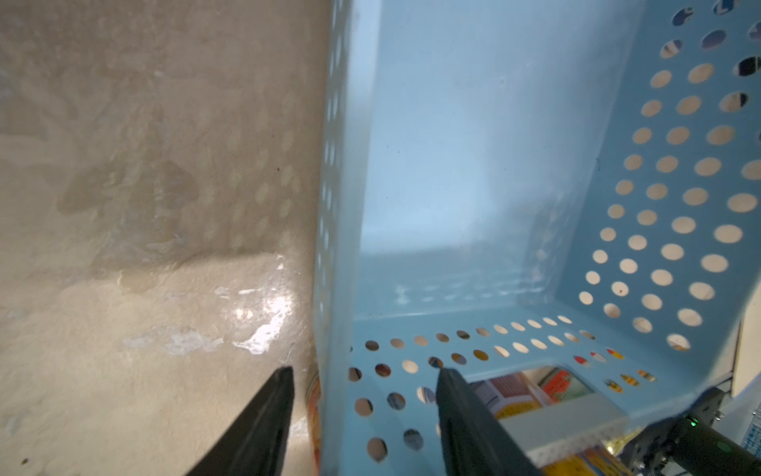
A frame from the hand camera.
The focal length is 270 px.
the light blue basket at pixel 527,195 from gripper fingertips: 14.9 cm.
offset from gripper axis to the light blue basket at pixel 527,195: Right by 10.3 cm; up by 2.9 cm.
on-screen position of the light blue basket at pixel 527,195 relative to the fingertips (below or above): Above.
